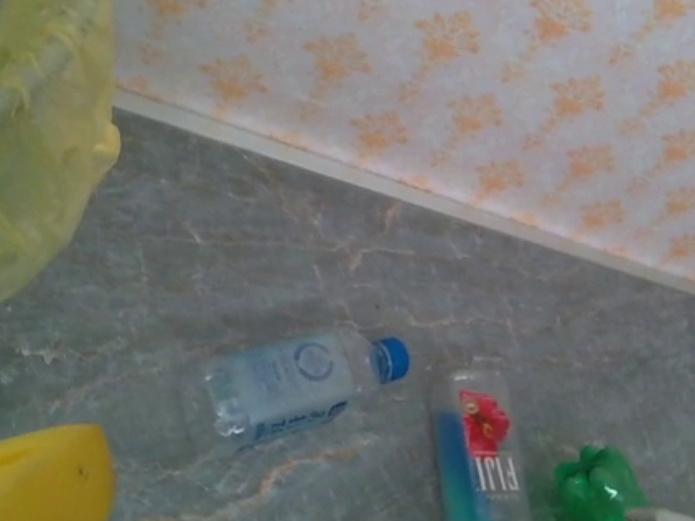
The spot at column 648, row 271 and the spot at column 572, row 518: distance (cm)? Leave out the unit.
35.8
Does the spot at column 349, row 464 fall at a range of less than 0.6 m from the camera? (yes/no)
Yes
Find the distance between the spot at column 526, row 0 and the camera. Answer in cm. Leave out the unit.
49.2
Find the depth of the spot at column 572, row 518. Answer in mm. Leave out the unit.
537
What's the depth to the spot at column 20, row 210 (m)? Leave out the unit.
0.194
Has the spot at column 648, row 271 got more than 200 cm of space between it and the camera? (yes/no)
No
